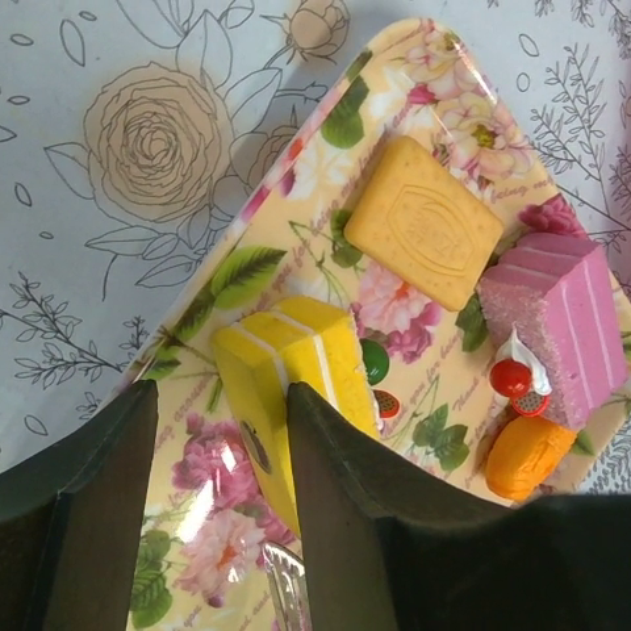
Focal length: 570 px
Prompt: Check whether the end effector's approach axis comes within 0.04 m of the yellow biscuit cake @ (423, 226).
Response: Nope

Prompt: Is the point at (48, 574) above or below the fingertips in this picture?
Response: The point at (48, 574) appears below the fingertips in the picture.

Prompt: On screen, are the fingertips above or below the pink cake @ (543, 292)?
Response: The fingertips appear below the pink cake @ (543, 292) in the shot.

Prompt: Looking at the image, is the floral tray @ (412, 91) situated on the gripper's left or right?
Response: right

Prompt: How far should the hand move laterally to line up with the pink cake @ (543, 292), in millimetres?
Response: 102 mm to the right, more or less.

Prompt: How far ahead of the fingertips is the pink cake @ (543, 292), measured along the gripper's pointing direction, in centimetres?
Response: Roughly 4.1 cm.

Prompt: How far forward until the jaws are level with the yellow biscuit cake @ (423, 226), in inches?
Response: The yellow biscuit cake @ (423, 226): 2.1 in.

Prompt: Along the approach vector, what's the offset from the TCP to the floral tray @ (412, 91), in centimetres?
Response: Around 7.9 cm to go.

